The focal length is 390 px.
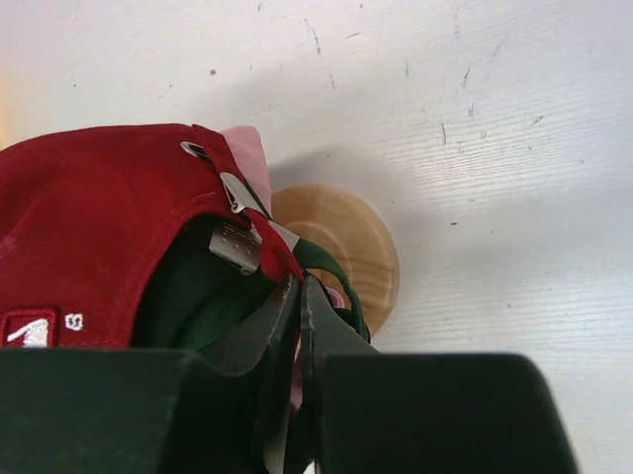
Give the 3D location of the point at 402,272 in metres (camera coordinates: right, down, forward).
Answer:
(0.071, 0.024, 0.323)

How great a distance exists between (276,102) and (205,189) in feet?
0.735

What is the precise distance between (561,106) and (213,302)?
26.2 cm

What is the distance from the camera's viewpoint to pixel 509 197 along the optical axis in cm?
28.2

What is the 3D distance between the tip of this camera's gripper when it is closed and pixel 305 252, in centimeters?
1.9

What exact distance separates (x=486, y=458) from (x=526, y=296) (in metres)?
0.296

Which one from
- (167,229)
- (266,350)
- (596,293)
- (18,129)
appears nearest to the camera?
(266,350)

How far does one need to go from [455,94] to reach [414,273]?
142mm

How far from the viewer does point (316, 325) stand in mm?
94

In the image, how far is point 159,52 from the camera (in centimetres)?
40.1

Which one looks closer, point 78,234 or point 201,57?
point 78,234

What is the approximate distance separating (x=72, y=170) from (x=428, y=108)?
24.5 cm

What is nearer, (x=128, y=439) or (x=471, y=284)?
(x=128, y=439)

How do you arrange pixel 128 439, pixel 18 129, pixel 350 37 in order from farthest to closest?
1. pixel 18 129
2. pixel 350 37
3. pixel 128 439

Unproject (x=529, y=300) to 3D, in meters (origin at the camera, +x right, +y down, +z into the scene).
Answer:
(0.158, 0.043, 0.285)

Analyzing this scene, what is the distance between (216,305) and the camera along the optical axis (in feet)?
0.496

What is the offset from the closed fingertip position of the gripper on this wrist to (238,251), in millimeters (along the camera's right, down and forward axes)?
(-25, -13, 5)

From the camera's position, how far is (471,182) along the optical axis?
29.2cm

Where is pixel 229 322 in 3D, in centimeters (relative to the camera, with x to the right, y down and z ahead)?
(-3.4, 3.1, 15.1)

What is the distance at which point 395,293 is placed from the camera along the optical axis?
31.8 centimetres

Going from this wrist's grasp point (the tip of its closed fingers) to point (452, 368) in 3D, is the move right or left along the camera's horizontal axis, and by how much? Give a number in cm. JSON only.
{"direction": "right", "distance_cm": 1.8}

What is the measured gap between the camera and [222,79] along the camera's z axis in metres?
0.373

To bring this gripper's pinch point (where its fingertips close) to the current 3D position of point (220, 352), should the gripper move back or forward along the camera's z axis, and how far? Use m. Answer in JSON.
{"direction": "back", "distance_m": 0.072}

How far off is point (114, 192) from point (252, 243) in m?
0.058

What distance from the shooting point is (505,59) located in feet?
0.891

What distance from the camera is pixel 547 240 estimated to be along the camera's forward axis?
0.275 meters

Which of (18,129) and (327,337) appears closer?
(327,337)
